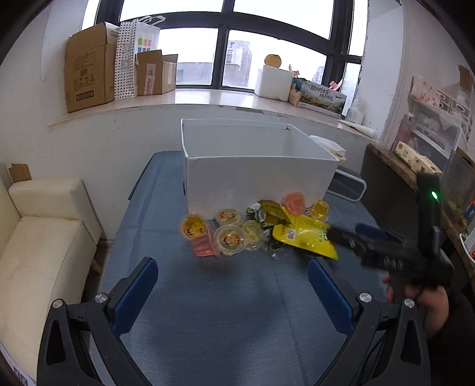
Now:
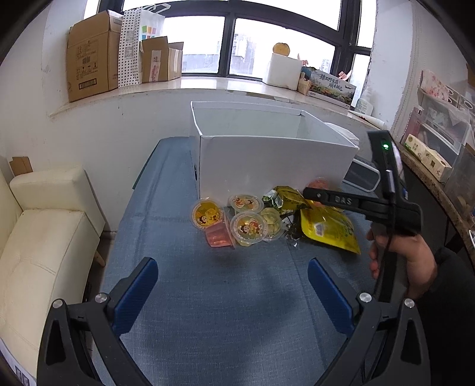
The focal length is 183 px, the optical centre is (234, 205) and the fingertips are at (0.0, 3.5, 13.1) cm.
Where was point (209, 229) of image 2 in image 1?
[196, 240]
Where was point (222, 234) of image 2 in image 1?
[207, 245]
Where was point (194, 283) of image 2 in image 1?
[182, 288]
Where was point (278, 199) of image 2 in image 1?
[261, 213]
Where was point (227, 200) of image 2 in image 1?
[213, 214]
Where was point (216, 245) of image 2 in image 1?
[202, 255]
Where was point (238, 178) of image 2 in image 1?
[223, 194]
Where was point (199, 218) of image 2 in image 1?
[187, 231]
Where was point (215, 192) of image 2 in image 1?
[201, 207]
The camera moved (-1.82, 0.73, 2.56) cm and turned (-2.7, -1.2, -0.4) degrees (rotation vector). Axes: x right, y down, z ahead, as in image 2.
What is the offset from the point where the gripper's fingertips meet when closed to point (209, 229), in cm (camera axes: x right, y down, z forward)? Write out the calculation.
In image 1: (196, 240)
Lens distortion: too large to triangulate
Depth ~ 22.4 cm
Right of the camera = (x - centre x) * depth / focal length = (209 - 234) * 22.4 / 183 = -3.1 cm
Down from the camera = (y - centre y) * depth / focal length = (229 - 205) * 22.4 / 183 = 2.9 cm
Offset = (right, down, depth) - fingertips = (-3.1, 2.9, 22.4) - (0.0, 3.5, 13.1) = (-3.1, -0.6, 9.3) cm
Between the fingers? no
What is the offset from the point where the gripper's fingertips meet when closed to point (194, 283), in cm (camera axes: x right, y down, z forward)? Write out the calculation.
In image 1: (182, 288)
Lens distortion: too large to triangulate
Depth ~ 19.2 cm
Right of the camera ~ -4.5 cm
Down from the camera ~ 8.9 cm
Offset = (right, down, depth) - fingertips = (-4.5, 8.9, 19.2) - (0.0, 3.5, 13.1) = (-4.5, 5.4, 6.1) cm
Between the fingers? no
